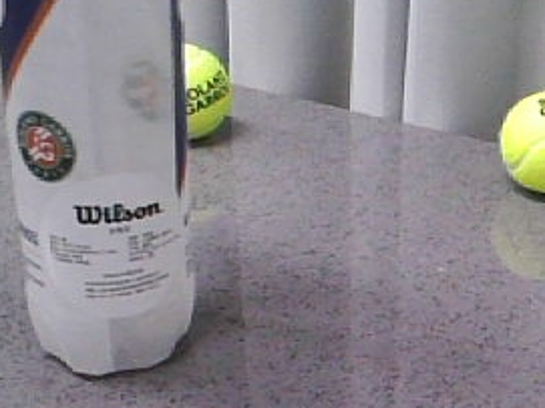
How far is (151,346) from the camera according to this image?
1.514ft

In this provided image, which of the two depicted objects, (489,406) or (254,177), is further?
(254,177)

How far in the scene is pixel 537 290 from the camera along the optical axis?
0.53 meters

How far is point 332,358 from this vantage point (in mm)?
477

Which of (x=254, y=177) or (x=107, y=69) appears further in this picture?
(x=254, y=177)

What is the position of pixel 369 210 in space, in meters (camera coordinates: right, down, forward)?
(0.061, 0.004, 0.629)

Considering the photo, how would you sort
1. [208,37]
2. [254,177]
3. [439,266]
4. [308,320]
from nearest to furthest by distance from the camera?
[308,320]
[439,266]
[254,177]
[208,37]

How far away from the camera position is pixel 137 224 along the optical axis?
0.43 meters

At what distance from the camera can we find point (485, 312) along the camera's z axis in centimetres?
51.2

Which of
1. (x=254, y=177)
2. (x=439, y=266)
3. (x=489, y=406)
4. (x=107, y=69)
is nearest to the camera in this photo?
(x=107, y=69)

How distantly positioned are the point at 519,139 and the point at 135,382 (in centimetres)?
30.2

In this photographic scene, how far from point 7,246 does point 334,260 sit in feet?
0.61

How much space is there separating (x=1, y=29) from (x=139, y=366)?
0.540ft

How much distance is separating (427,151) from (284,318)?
0.25m

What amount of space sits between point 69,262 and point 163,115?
75 mm

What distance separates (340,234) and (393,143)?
0.516 ft

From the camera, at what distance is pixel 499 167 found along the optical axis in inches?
27.11

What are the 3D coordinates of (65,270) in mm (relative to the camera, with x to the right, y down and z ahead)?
(-87, 28, 433)

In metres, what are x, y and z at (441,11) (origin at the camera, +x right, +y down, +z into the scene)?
(0.122, -0.140, 0.713)

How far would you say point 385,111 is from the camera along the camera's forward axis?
0.77 m

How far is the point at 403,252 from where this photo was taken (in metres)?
0.57

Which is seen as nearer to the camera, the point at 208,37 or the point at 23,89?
the point at 23,89

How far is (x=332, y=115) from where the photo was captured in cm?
78.7
